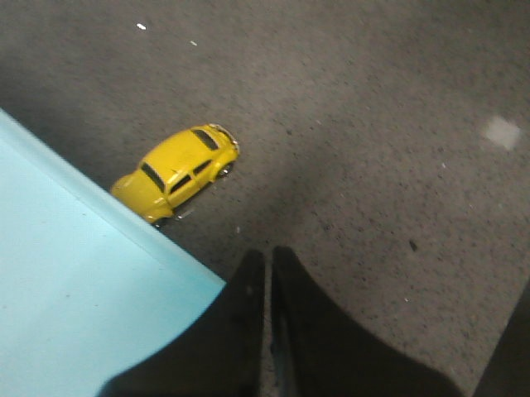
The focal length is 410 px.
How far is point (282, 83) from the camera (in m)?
0.373
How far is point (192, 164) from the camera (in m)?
0.300
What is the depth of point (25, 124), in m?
0.351
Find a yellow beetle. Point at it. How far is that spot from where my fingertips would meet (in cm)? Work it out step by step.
Where the fingertips would meet: at (264, 298), depth: about 11.6 cm
Yellow beetle: at (199, 155), depth: about 30.5 cm
Forward = object depth - fingertip depth = 30.5 - 11.6 = 18.9 cm
Right of the fingertips: about -4.9 cm
Down from the fingertips: about -5.3 cm
Straight-line distance = sqrt(forward^2 + right^2 + down^2) = sqrt(18.9^2 + (-4.9)^2 + (-5.3)^2) = 20.2 cm
